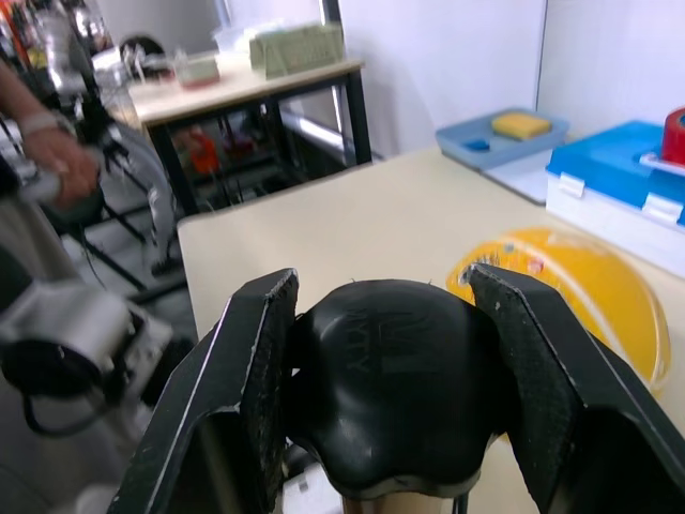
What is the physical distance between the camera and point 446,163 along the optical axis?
0.836 meters

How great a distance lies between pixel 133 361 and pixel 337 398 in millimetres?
292

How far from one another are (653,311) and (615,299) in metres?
0.033

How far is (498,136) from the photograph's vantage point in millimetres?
863

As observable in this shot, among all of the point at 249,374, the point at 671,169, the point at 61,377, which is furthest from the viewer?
the point at 671,169

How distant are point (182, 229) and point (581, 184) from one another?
662 mm

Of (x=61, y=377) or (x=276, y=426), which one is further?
(x=61, y=377)

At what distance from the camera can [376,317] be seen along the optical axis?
0.263ft

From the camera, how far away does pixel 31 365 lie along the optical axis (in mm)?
285

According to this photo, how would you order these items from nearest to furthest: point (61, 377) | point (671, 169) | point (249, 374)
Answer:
point (249, 374), point (61, 377), point (671, 169)

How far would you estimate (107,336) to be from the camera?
0.308m

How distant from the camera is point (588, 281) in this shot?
0.276 meters

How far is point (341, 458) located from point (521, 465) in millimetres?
33

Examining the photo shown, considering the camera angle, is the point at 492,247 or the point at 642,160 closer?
the point at 492,247

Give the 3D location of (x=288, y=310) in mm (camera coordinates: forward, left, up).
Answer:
(89, 11, -12)

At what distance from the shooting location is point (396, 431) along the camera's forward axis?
0.066 meters

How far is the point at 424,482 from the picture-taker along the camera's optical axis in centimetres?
6.4

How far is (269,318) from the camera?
74 millimetres

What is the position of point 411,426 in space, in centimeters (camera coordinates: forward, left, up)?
(6.6, -1.1, -2.7)

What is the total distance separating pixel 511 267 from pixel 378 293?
0.796ft

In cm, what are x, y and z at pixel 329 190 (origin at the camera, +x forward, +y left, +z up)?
(82.0, 2.5, 12.7)

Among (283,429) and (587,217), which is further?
(587,217)

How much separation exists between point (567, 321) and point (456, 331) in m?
0.019
